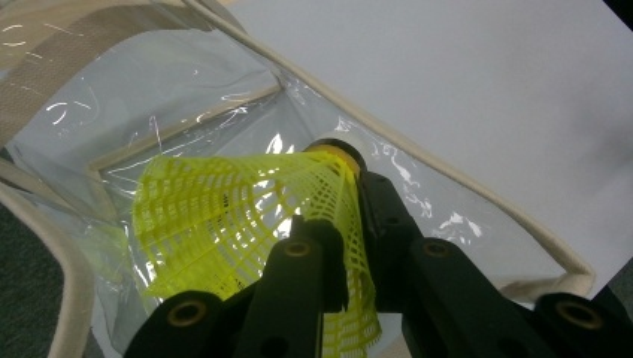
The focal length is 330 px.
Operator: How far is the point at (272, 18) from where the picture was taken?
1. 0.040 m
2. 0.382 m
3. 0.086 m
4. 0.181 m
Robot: 2. 0.382 m
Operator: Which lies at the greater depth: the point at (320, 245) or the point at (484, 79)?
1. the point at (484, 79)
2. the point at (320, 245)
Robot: 1. the point at (484, 79)
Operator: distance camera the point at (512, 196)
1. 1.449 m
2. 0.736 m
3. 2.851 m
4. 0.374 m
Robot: 4. 0.374 m
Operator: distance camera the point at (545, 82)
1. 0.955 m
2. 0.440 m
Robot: 2. 0.440 m
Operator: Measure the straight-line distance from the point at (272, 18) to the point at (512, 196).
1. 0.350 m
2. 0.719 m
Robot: 1. 0.350 m
